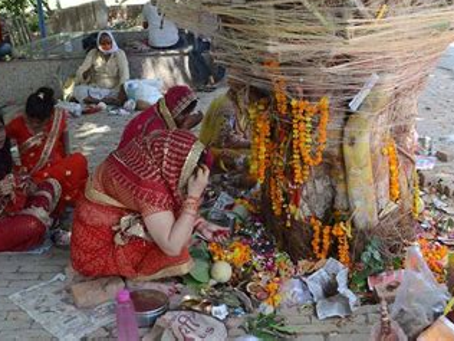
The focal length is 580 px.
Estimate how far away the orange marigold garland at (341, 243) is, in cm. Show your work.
Edge pixels: (342, 221), (342, 263)
True size ≈ 23.9 cm
Size in the image = 263 - 221 = 42 px
Distance from the camera = focal length * true size / size in the image = 580 * 23.9 / 42 = 330.0 cm
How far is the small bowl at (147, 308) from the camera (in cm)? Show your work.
Edge pixels: (131, 299), (168, 299)
True size ≈ 19.5 cm
Size in the image = 168 - 131 = 37 px
Distance from the camera = focal length * true size / size in the image = 580 * 19.5 / 37 = 305.7 cm
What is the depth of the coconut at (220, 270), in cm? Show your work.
Edge pixels: (210, 272), (232, 272)
True size ≈ 13.0 cm
Size in the image = 232 - 210 = 22 px
Distance from the camera = focal length * true size / size in the image = 580 * 13.0 / 22 = 342.7 cm
